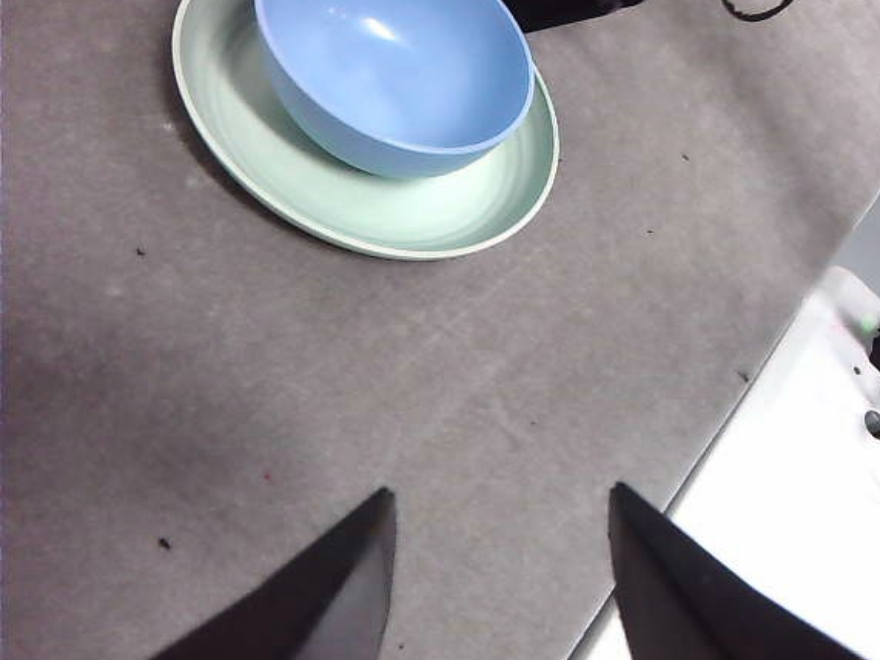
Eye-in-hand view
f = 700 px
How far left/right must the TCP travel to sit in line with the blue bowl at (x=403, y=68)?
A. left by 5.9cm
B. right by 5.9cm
A. left by 5.9cm
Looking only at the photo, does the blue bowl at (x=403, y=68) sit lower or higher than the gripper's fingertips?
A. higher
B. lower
A. higher
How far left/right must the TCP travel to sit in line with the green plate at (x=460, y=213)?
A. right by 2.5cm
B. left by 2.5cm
B. left by 2.5cm
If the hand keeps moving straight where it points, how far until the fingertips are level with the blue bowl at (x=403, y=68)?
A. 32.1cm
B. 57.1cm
A. 32.1cm
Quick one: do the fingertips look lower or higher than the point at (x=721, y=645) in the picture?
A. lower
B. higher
B. higher
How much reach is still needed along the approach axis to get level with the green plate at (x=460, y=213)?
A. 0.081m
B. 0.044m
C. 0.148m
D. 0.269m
D. 0.269m
